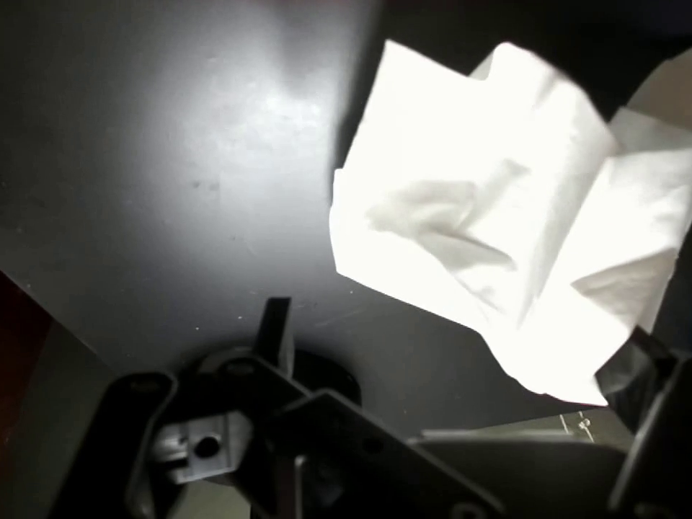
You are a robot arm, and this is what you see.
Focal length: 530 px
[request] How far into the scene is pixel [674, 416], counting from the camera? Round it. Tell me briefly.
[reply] The distance between the lens and pixel [674, 416] is 4in.
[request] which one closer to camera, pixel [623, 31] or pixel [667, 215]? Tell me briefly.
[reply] Of pixel [667, 215] and pixel [623, 31], the one nearer the lens is pixel [667, 215].
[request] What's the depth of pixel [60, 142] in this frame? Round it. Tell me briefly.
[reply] Relative to the camera, pixel [60, 142] sits at a depth of 8in.
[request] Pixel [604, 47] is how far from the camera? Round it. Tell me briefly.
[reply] Looking through the camera, pixel [604, 47] is about 7in away.
